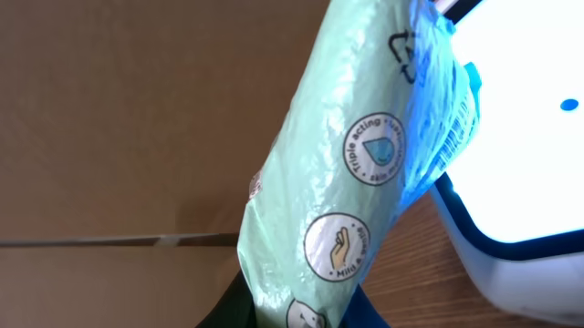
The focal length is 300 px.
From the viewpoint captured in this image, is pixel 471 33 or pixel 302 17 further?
pixel 302 17

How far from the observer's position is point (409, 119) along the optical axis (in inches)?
2.39

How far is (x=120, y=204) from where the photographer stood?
0.40 metres

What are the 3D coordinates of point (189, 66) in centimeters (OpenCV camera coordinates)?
(-6.3, -6.0, 18.0)

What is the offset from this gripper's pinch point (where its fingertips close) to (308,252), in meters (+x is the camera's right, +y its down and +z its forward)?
(0.004, -0.016, -0.034)

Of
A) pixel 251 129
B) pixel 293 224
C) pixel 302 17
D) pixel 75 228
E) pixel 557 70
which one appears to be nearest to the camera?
pixel 293 224

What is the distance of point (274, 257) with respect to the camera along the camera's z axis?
6.7 cm

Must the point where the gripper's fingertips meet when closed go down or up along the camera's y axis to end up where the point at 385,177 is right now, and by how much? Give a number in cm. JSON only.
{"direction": "up", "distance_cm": 3.1}

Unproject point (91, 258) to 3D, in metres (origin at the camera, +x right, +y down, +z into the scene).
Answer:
(-0.443, 0.206, 0.646)

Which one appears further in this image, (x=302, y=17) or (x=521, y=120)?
(x=302, y=17)

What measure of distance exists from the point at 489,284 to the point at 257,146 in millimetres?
215

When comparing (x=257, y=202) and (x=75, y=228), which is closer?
(x=257, y=202)

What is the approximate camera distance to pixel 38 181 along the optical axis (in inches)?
11.88

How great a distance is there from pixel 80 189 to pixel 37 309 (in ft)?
1.49

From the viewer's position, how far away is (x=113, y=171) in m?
0.30

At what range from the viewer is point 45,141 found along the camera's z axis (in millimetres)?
232

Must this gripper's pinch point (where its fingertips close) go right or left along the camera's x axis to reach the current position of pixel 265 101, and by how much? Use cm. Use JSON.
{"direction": "left", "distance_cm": 2.0}

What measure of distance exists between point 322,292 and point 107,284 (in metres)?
0.75

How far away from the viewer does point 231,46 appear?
0.558ft

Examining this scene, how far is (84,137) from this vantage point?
0.23 meters

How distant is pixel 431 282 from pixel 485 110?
145 mm

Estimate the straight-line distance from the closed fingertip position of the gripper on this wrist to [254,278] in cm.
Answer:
2.9

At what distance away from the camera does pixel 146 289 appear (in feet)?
2.20

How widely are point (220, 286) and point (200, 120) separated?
1.897 ft

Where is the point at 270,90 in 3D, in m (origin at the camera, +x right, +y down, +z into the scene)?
(-0.016, -0.052, 0.209)

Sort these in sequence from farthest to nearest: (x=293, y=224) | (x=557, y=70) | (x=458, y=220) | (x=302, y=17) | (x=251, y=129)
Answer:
(x=251, y=129) > (x=302, y=17) > (x=458, y=220) > (x=557, y=70) > (x=293, y=224)
